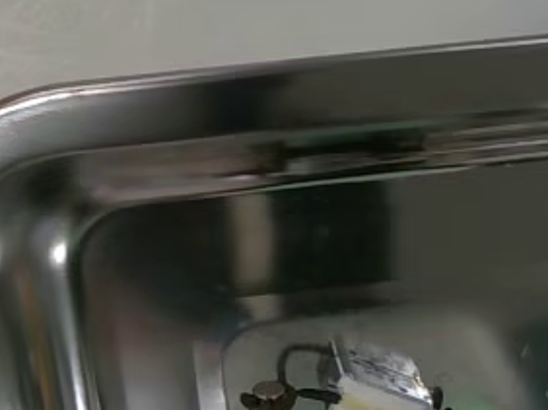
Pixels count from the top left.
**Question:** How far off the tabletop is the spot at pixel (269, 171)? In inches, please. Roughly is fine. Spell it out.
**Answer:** zero inches

